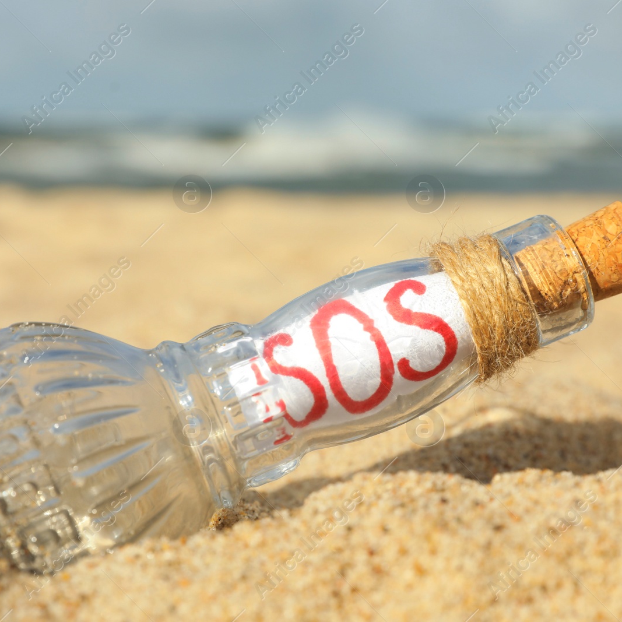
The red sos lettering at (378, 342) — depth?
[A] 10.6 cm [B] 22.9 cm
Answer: B
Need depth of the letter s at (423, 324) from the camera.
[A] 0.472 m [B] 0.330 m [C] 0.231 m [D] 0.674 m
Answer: C
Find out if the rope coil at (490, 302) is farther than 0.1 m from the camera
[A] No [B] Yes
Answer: B
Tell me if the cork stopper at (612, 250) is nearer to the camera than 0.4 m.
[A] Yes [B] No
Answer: A
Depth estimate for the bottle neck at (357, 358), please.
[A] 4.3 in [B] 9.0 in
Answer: B
